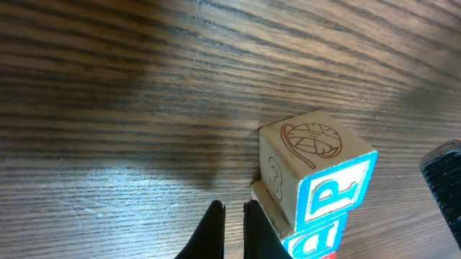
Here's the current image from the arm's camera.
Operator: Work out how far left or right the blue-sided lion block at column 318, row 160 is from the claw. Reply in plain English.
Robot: I'd say 29 millimeters to the right.
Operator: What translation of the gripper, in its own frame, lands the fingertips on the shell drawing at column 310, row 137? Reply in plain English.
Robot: 29 millimeters to the right, 33 millimeters up and 4 millimeters forward from the fingertips.
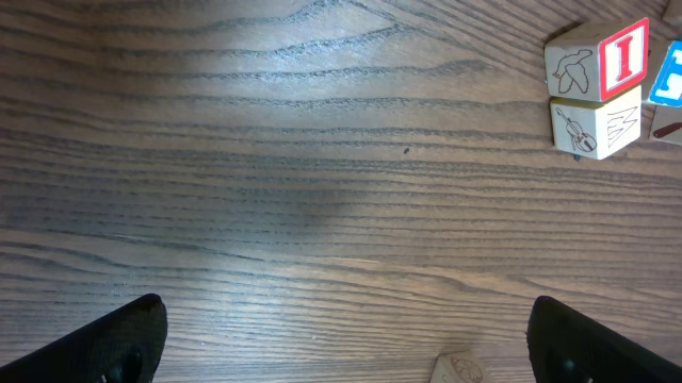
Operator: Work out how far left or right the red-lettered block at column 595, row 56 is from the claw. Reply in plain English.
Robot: I'd say 118 millimeters to the right.
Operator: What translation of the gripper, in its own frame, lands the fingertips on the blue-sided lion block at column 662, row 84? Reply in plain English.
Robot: 166 millimeters to the right, 44 millimeters up and 114 millimeters forward from the fingertips.
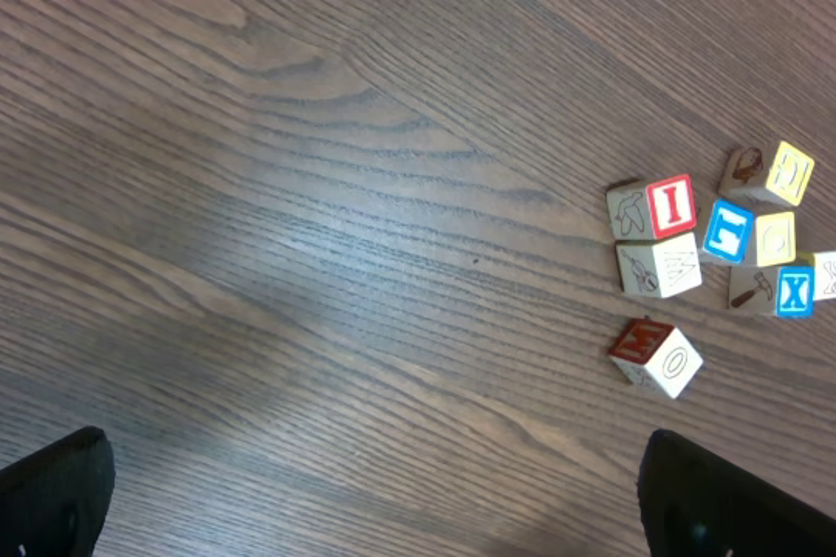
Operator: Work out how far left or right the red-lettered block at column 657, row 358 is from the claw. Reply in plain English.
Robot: I'd say 159 millimeters to the right.
